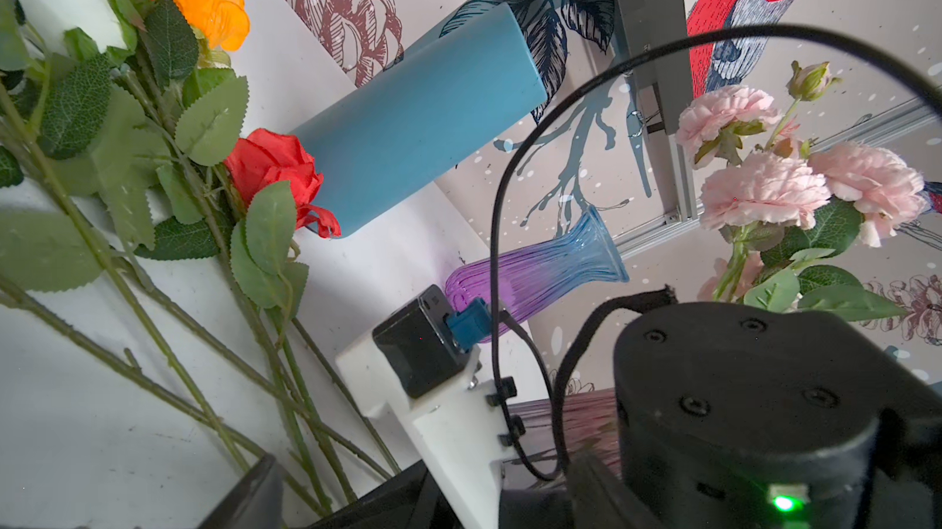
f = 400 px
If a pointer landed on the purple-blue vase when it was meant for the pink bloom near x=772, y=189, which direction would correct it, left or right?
right

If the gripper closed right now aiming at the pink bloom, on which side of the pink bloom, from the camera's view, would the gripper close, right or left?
left

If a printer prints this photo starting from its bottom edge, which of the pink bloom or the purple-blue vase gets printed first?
the purple-blue vase

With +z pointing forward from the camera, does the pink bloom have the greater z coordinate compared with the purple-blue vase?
no

